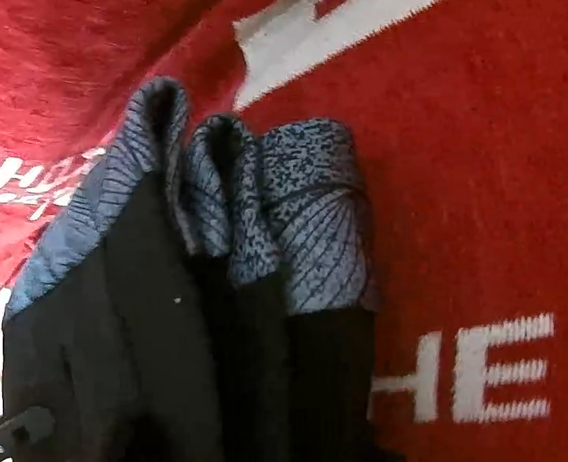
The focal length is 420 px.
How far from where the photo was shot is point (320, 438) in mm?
86

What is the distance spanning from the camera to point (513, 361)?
9.1cm

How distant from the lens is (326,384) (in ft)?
0.298

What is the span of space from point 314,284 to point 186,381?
39mm

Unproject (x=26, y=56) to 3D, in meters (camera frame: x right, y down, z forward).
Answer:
(-0.127, -0.098, 0.172)

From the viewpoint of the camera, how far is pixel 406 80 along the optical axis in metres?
0.129

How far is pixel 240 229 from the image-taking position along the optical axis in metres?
0.100

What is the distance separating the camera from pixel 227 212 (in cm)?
10.2

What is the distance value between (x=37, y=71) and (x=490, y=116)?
0.210 meters

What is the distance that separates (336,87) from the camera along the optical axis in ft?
0.491

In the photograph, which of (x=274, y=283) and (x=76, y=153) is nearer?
(x=274, y=283)

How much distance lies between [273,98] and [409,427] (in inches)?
5.35

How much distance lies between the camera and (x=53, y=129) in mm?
240

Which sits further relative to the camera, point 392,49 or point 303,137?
point 392,49

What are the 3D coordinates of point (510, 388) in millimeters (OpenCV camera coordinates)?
(60, 37, 90)

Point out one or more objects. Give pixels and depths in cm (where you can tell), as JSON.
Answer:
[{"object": "red blanket", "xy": [547, 156], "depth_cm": 9.4}, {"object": "patterned band", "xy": [266, 204]}, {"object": "pants", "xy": [191, 392], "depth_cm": 9.1}]

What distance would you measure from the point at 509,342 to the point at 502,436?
25 mm

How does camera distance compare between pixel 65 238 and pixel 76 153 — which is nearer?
pixel 65 238
